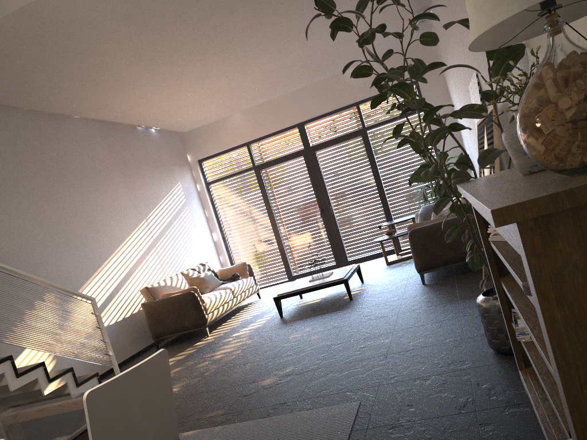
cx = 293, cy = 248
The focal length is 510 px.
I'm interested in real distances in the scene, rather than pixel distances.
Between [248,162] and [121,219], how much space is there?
3.29 meters

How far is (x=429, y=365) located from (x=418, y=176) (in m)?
1.34

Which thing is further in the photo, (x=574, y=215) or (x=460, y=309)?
(x=460, y=309)

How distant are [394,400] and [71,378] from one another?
321 cm

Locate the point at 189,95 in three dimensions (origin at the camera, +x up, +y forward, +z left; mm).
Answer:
(2269, 7547, 1547)

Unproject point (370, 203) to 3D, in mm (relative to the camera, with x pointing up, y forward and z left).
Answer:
(842, 9658, -1467)

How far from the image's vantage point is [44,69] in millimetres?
5140

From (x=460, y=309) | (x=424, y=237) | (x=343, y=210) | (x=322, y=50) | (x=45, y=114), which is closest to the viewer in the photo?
(x=460, y=309)

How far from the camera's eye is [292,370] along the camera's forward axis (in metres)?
4.37

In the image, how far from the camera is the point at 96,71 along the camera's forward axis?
5591 millimetres

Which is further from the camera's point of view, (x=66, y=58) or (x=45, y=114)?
(x=45, y=114)

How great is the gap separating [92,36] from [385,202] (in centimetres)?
608

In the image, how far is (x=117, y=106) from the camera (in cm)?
702

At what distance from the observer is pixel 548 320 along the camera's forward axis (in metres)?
1.08

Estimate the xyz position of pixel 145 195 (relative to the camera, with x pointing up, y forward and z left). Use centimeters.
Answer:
(89, 852, 248)

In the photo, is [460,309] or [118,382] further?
[460,309]

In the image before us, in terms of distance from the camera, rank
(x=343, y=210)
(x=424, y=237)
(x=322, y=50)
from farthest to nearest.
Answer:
1. (x=343, y=210)
2. (x=322, y=50)
3. (x=424, y=237)

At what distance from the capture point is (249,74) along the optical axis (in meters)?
7.42

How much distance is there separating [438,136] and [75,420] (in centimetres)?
239

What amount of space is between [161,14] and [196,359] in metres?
3.67

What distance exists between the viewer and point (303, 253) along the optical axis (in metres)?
10.2

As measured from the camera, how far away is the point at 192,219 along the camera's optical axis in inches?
387

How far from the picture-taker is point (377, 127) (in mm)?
9419
